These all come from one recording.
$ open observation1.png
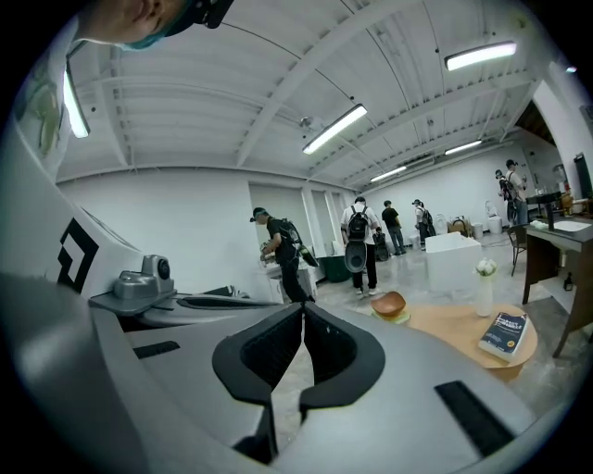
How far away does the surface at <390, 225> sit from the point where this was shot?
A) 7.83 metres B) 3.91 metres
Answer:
B
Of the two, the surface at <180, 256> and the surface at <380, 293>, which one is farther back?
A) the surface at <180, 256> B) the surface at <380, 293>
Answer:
B
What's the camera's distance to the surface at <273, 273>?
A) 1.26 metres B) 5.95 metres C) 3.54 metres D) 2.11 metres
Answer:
D
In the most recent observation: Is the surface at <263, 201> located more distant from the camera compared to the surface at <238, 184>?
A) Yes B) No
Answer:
A
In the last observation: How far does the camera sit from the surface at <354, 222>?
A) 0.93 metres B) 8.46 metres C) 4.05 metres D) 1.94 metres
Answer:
D
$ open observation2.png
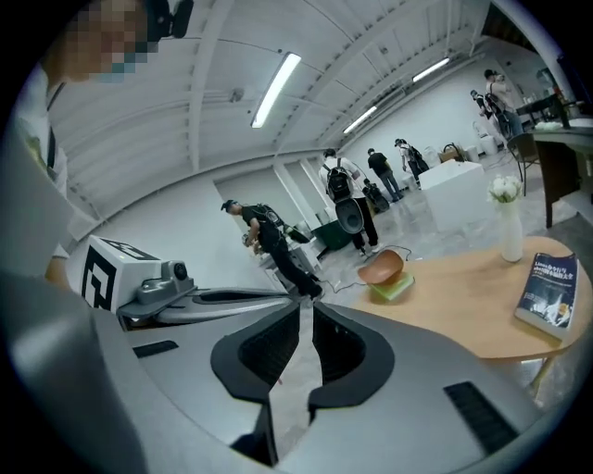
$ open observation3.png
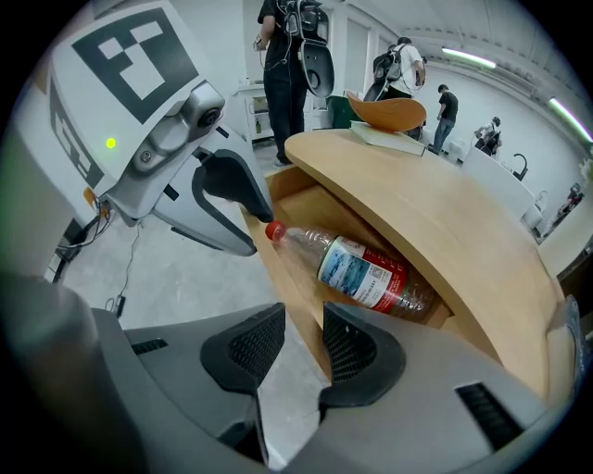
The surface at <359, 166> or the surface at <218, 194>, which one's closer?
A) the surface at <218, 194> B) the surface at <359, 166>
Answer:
A
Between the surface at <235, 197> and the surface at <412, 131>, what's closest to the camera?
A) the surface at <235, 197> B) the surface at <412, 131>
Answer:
A
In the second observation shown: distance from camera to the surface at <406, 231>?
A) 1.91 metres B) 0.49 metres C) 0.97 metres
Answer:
A
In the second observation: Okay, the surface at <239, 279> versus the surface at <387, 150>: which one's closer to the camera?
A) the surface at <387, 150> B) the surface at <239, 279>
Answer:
B
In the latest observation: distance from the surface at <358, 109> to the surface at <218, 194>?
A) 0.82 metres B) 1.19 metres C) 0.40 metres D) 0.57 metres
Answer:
C
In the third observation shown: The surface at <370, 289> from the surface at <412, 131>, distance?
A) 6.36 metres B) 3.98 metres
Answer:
B
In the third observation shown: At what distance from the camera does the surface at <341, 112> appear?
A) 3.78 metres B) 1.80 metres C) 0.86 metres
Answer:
B
